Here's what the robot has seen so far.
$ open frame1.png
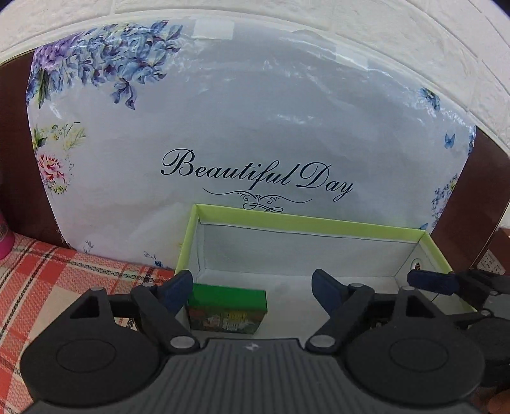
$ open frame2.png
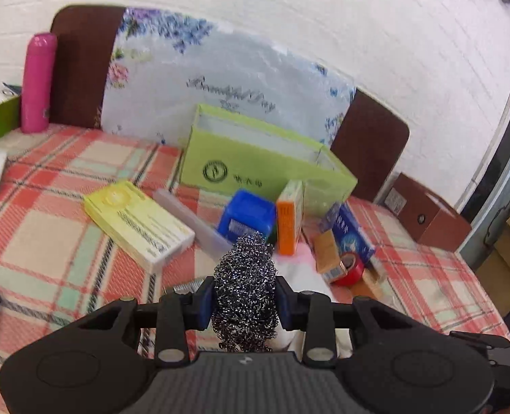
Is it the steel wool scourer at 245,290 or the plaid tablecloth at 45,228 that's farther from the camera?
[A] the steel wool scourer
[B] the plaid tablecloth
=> B
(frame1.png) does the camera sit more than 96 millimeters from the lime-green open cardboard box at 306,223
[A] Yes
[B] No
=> A
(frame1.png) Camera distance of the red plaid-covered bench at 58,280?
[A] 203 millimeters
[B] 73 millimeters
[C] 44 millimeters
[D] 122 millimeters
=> A
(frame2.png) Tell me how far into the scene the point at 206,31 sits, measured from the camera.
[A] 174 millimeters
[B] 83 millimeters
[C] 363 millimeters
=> C
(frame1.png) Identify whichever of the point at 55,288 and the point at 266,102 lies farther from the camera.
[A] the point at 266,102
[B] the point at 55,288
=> B
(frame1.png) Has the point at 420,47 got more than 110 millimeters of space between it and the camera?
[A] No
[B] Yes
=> B
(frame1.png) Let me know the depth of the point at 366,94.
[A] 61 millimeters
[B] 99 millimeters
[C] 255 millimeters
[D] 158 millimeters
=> D
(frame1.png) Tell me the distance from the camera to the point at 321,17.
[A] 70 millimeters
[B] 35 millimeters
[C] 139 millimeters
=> C
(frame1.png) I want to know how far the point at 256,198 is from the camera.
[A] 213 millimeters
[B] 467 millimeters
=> A
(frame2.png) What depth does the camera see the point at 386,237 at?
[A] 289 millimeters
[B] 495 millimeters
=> B
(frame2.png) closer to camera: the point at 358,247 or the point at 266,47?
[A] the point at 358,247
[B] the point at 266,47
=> A
